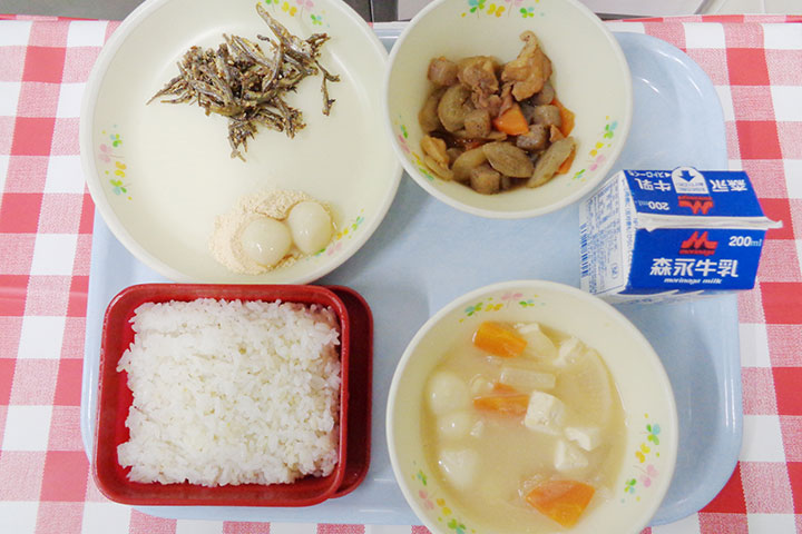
A grasp on the white steamed rice requires a jaw opening of about 4.4 in.
The blue plastic tray has a width of 15.0 in.
Width-wise, the morinaga milk carton near (671, 234) comes in at 2.3 in.
The estimated length of the morinaga milk carton near (671, 234) is 3.7 in.
The depth of the carrot piece in soup near (561, 500) is 15.5 in.
Between the white steamed rice near (231, 393) and the morinaga milk carton near (671, 234), the distance is 9.5 in.
Edge to edge, the carrot piece in soup near (561, 500) spans 0.9 in.
